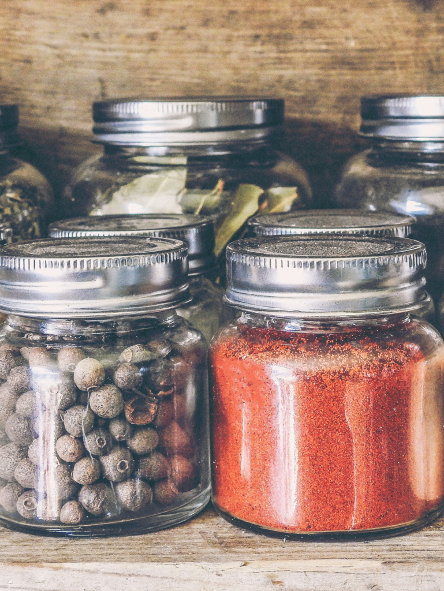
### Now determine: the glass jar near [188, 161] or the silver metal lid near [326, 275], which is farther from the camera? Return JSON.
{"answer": "glass jar"}

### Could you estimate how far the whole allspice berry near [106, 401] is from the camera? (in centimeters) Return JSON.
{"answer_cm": 28.5}

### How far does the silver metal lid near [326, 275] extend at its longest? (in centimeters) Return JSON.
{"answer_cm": 4.8}

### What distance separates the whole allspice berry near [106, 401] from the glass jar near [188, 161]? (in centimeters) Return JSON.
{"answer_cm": 10.5}

